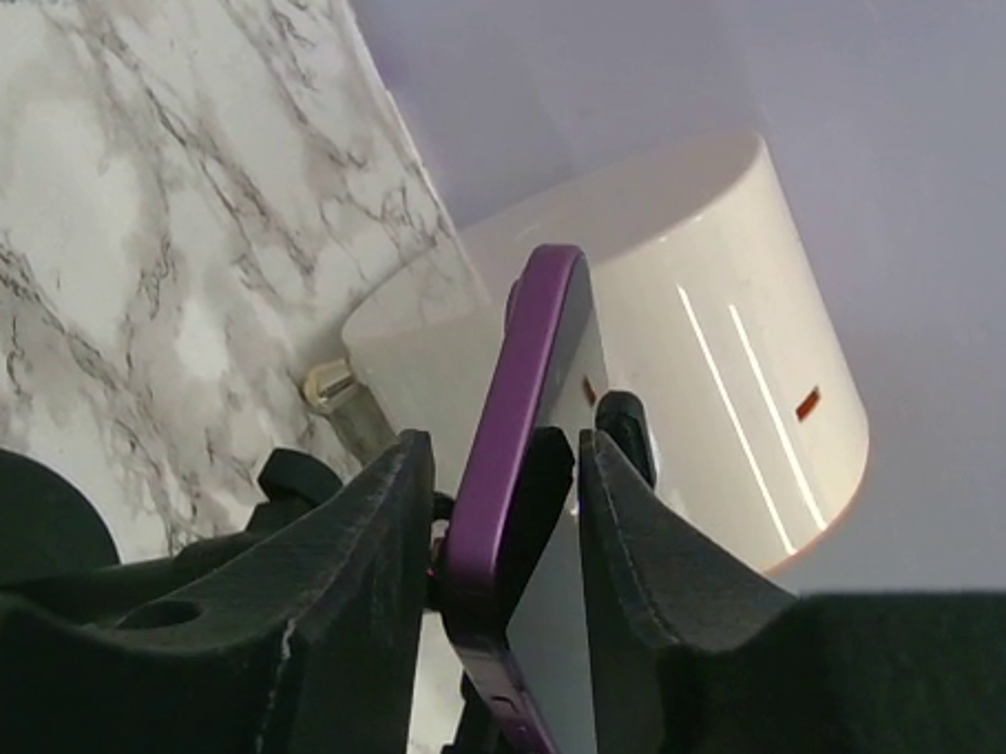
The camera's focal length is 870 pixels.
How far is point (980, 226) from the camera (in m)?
0.543
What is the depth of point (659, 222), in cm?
37.1
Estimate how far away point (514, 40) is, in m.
0.585
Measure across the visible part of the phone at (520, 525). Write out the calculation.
Physical span ≈ 7.9 cm
Edges: (519, 749), (523, 272)
Span in pixels = √((523 − 519)² + (749 − 272)²) = 477 px
